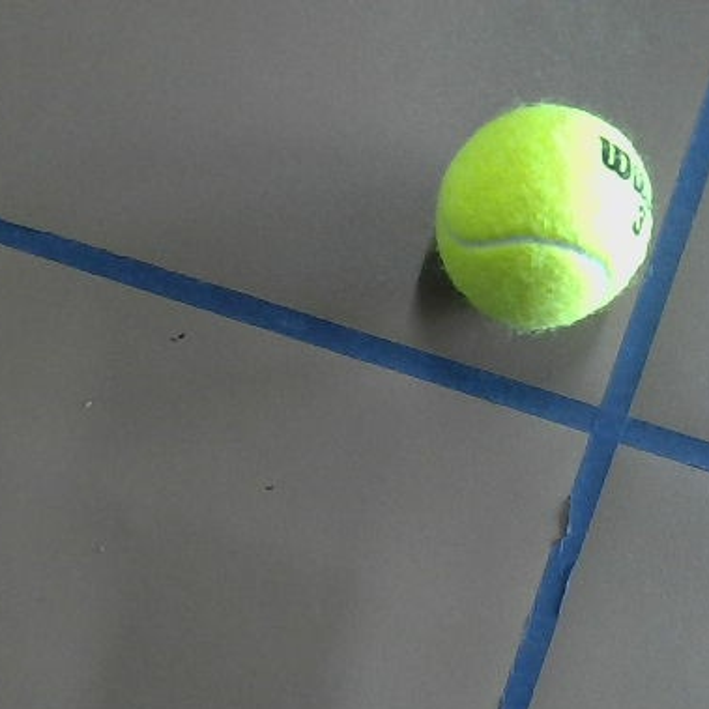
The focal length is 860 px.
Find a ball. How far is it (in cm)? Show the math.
Position in the image: (545, 195)
Edges: (443, 265), (643, 166)
Size in pixels = sqrt((643 - 443)^2 + (265 - 166)^2) = 223 px
Real size ≈ 6.6 cm
Depth = focal length * real size / size in pixels = 860 * 6.6 / 223 = 25.5 cm
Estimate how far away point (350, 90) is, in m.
0.317
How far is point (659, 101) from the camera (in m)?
0.310
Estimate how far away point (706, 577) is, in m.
0.310
